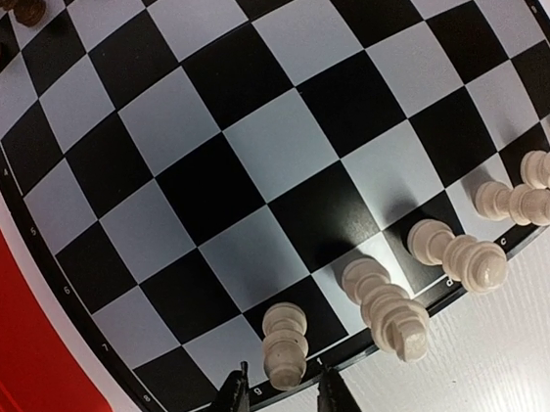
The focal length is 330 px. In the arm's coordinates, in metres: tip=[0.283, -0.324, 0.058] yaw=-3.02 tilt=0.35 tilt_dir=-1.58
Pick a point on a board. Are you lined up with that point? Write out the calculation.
Board: at (201, 146)
Going straight down, the gripper lands at: (283, 385)
Offset right in the picture ~ -0.029 m
Offset up in the picture ~ 0.075 m
Picture right, in the arm's axes = (cos(yaw), sin(yaw)) = (cos(-3.02), sin(-3.02)) = (-0.993, -0.121)
Picture up, in the arm's axes = (-sin(yaw), cos(yaw)) = (0.121, -0.993)
Move = offset right * picture right + offset up * picture up = -0.029 * (-0.993, -0.121) + 0.075 * (0.121, -0.993) = (0.038, -0.071) m
New position = tip + move = (0.283, -0.324) + (0.038, -0.071) = (0.321, -0.395) m
Length of the move = sqrt(0.038**2 + (-0.071)**2) = 0.081 m
Lined up (within 0.02 m)? 0.081 >= 0.02, so no
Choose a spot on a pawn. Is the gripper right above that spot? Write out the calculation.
Pawn: at (286, 346)
Going straight down, the gripper lands at: (283, 385)
Offset right in the picture ~ 0.001 m
Offset up in the picture ~ 0.012 m
Picture right, in the arm's axes = (cos(yaw), sin(yaw)) = (cos(-3.02), sin(-3.02)) = (-0.993, -0.121)
Picture up, in the arm's axes = (-sin(yaw), cos(yaw)) = (0.121, -0.993)
Move = offset right * picture right + offset up * picture up = 0.001 * (-0.993, -0.121) + 0.012 * (0.121, -0.993) = (0.000, -0.012) m
New position = tip + move = (0.283, -0.324) + (0.000, -0.012) = (0.283, -0.336) m
Length of the move = sqrt(0.000**2 + (-0.012)**2) = 0.012 m
Lined up (within 0.02 m)? 0.012 < 0.02, so yes
